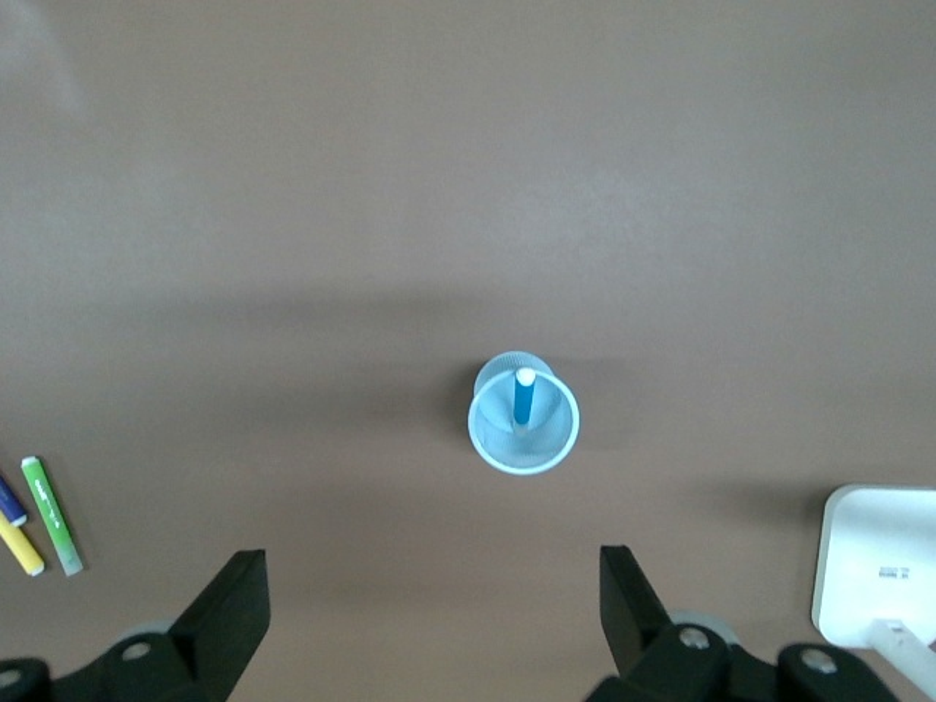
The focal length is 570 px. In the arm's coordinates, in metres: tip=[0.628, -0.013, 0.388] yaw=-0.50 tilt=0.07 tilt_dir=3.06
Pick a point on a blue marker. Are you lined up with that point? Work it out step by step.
Blue marker: pixel (524, 379)
Where the gripper would land: (482, 355)
Gap right in the picture: about 0.036 m
Gap up in the picture: about -0.002 m
Picture right, in the arm's axes = (cos(yaw), sin(yaw)) = (cos(-0.50), sin(-0.50)) = (0.878, -0.479)
Picture up, in the arm's axes = (-sin(yaw), cos(yaw)) = (0.479, 0.878)
Move = gap right * picture right + gap up * picture up = 0.036 * (0.878, -0.479) + (-0.002) * (0.479, 0.878) = (0.031, -0.019) m
Target = tip + move = (0.628, -0.013) + (0.031, -0.019) = (0.659, -0.032) m
Length of the move = sqrt(0.031^2 + (-0.019)^2) = 0.036 m
Lined up (within 0.02 m)? 0.036 >= 0.02, so no
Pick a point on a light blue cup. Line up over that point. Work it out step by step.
Light blue cup: pixel (528, 449)
Where the gripper would land: (482, 355)
Gap right in the picture: about 0.041 m
Gap up in the picture: about -0.078 m
Picture right, in the arm's axes = (cos(yaw), sin(yaw)) = (cos(-0.50), sin(-0.50)) = (0.878, -0.479)
Picture up, in the arm's axes = (-sin(yaw), cos(yaw)) = (0.479, 0.878)
Move = gap right * picture right + gap up * picture up = 0.041 * (0.878, -0.479) + (-0.078) * (0.479, 0.878) = (-0.001, -0.088) m
Target = tip + move = (0.628, -0.013) + (-0.001, -0.088) = (0.627, -0.101) m
Length of the move = sqrt((-0.001)^2 + (-0.088)^2) = 0.088 m
Lined up already (within 0.02 m)? 0.088 >= 0.02, so no
